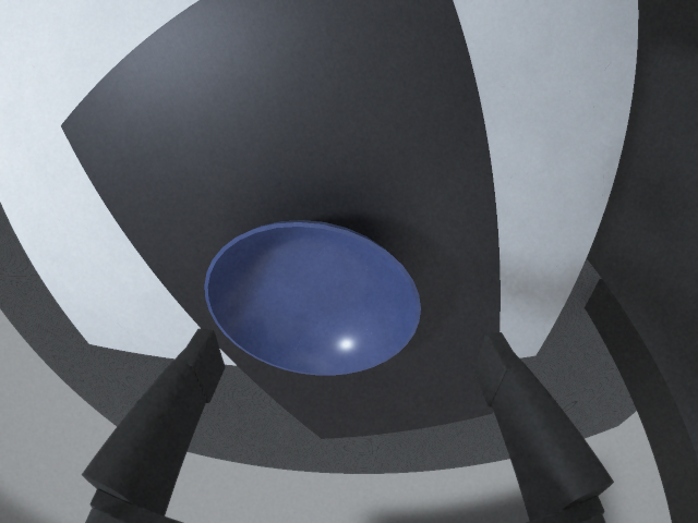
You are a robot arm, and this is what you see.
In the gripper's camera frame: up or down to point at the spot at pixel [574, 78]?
Up, in the camera frame.
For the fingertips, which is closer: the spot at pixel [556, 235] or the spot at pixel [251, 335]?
The spot at pixel [251, 335].
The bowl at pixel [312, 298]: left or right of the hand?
left
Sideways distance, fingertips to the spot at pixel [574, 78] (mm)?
Approximately 159 mm to the right.
